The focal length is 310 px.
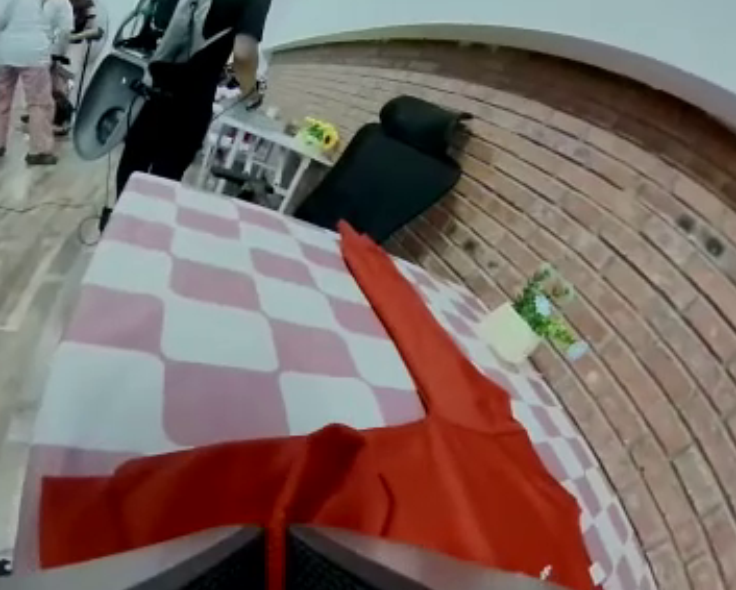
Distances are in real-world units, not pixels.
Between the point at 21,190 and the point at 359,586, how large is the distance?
2465 mm

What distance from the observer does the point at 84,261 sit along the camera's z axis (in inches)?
42.34

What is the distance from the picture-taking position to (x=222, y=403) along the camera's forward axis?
0.172m

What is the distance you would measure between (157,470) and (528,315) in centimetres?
60.1

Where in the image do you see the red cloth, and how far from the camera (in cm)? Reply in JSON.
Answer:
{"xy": [459, 472], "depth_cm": 24.4}

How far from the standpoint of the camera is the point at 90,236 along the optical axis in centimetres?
123.1

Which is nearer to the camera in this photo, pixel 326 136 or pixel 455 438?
pixel 455 438

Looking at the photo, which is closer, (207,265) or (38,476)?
(38,476)

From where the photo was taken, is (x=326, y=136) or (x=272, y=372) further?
(x=326, y=136)

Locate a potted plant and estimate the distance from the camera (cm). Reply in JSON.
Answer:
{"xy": [532, 320], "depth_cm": 56.0}

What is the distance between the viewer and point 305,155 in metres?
1.529

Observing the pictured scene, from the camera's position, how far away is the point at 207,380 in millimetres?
179

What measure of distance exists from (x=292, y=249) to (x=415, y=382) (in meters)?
0.241

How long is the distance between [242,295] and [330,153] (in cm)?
148.7

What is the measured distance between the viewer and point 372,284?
1.498 ft

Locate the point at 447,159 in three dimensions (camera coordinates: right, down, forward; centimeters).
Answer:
(23.9, -39.7, 95.3)

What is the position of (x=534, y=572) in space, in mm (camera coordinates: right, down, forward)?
(163, 222, 204)

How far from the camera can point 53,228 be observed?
1123 millimetres

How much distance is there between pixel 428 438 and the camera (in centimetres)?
25.8
